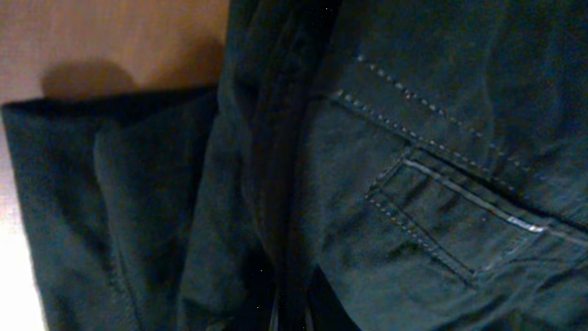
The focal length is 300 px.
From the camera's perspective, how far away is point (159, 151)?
0.116m

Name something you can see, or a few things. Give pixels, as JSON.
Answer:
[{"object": "stitched pocket", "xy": [459, 216]}]

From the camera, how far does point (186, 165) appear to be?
0.393 ft

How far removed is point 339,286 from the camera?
0.147 metres
